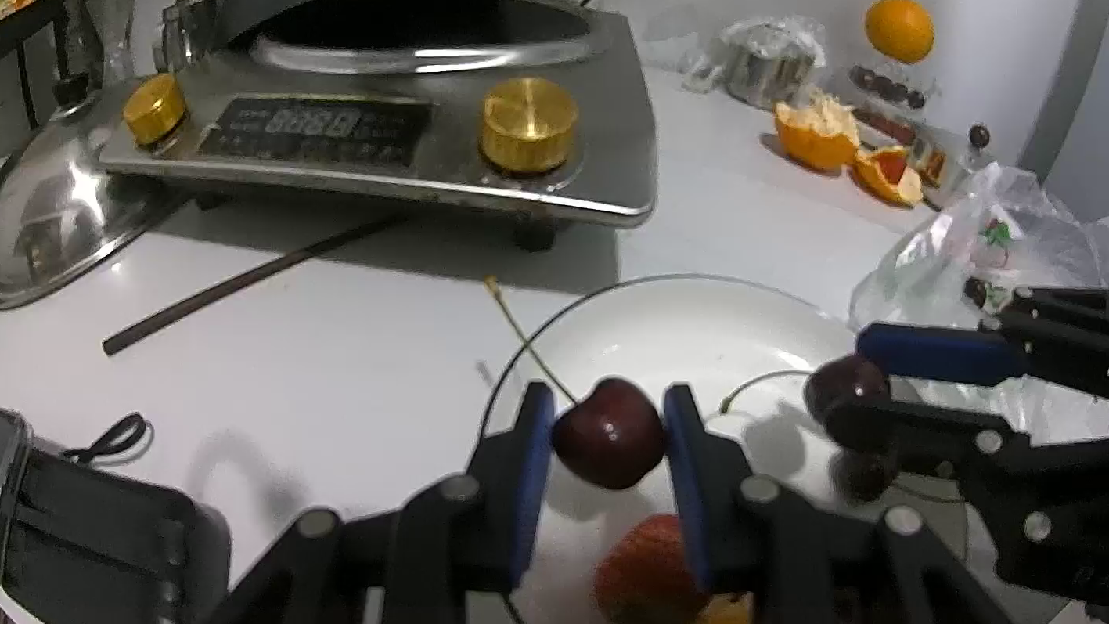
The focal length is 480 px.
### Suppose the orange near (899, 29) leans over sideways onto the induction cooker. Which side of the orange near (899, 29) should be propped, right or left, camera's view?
Left

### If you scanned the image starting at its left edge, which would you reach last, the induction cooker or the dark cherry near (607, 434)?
The dark cherry

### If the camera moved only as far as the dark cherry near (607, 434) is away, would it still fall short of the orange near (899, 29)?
Yes

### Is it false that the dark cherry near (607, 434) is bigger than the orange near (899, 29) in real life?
Yes

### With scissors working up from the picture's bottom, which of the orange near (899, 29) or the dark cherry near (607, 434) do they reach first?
The dark cherry

